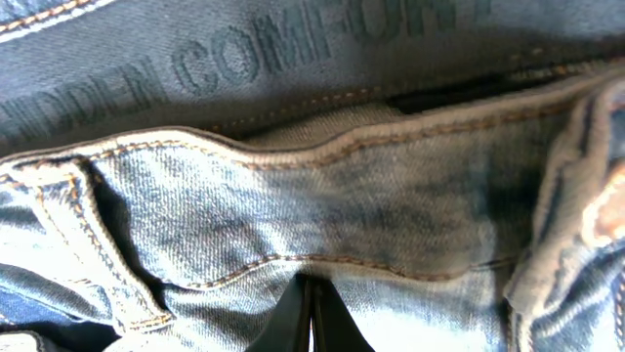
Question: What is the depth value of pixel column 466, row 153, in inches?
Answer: From the viewpoint of this photo, pixel column 466, row 153 is 2.9 in away.

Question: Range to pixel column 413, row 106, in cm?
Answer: The range from the camera to pixel column 413, row 106 is 7.4 cm.

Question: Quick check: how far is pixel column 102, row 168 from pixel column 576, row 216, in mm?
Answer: In the real scene, pixel column 102, row 168 and pixel column 576, row 216 are separated by 117 mm, point to point.

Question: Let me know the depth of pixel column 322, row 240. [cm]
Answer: In camera coordinates, pixel column 322, row 240 has a depth of 8.5 cm.

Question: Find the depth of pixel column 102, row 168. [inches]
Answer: Pixel column 102, row 168 lies at roughly 3.2 in from the camera.

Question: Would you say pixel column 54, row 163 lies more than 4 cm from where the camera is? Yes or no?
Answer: Yes

